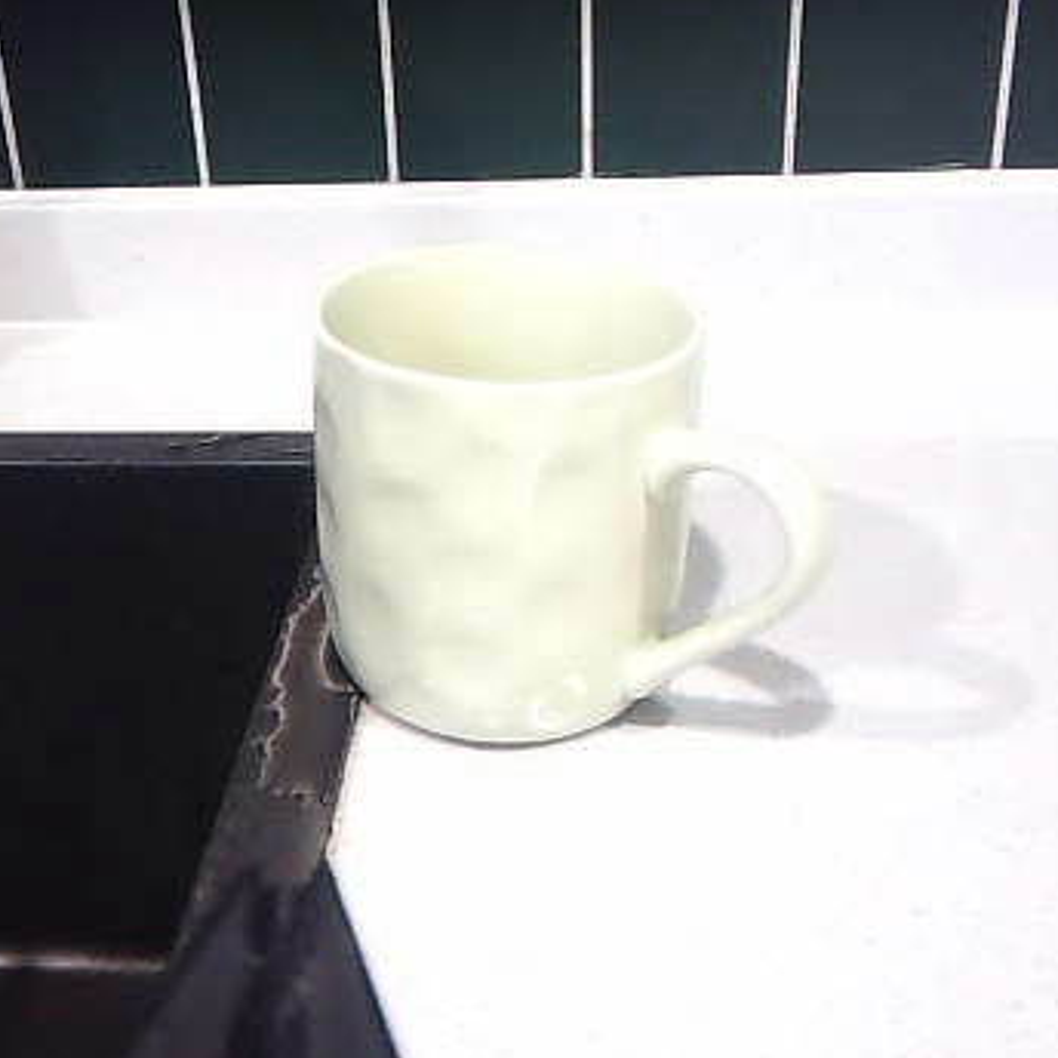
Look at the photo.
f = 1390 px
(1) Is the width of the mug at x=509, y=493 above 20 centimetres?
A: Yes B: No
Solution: B: No
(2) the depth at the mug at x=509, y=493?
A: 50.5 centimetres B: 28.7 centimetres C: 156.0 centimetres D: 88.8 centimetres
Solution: B: 28.7 centimetres
